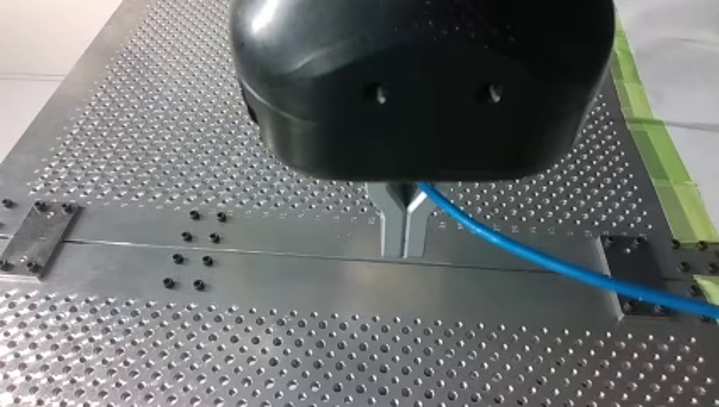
* **the spot at (233, 345) z distance from camera:** 0.476 m
* **the spot at (144, 360) camera range:** 0.465 m
* **distant one of the spot at (638, 111), the spot at (29, 268):** the spot at (638, 111)
* **the spot at (401, 358) z-depth:** 0.471 m
